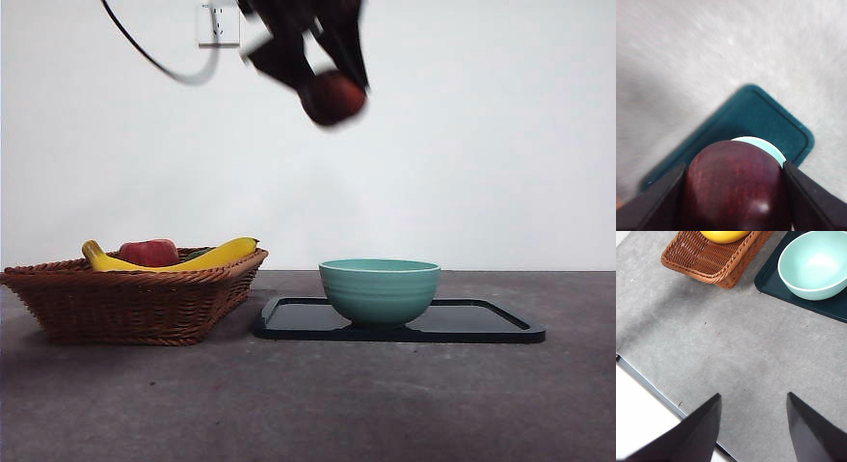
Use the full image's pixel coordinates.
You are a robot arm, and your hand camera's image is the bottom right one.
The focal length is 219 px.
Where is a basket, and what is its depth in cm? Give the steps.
Pixel: (714, 261)
Edge pixels: (660, 259), (751, 259)
Size in pixels = 751 − 660 = 91 px
Actual size ≈ 19.4 cm
Depth = focal length × actual size / size in pixels = 219 × 19.4 / 91 = 46.7 cm
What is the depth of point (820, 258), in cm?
38.0
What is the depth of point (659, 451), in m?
0.07
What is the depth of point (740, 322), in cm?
40.4
